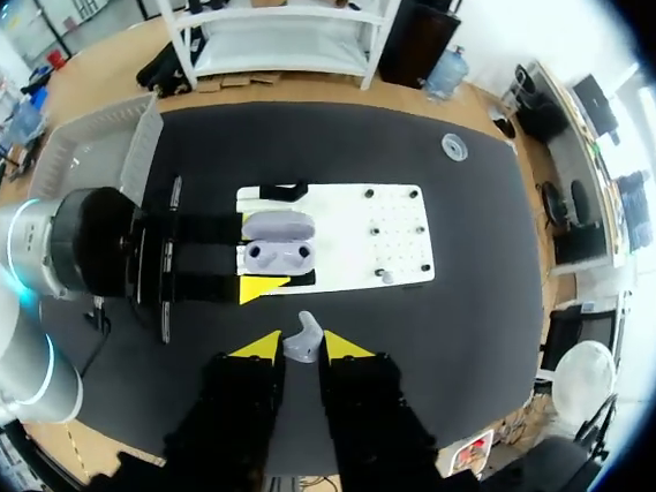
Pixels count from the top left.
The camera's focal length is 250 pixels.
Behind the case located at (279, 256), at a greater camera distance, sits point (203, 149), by 19.0 cm.
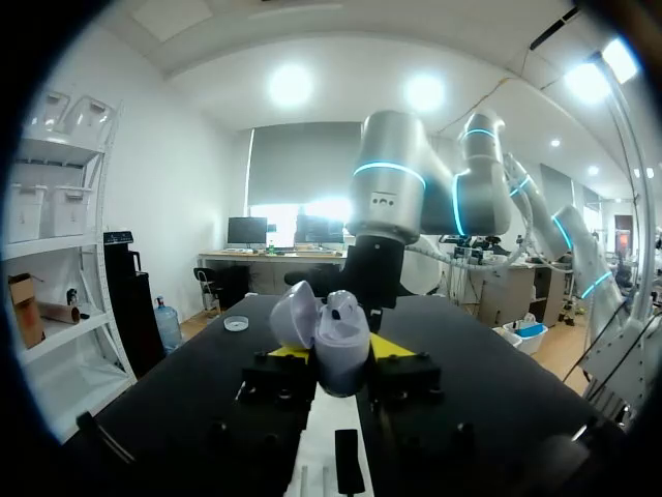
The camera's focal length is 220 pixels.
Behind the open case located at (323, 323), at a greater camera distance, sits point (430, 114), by 218.8 cm.
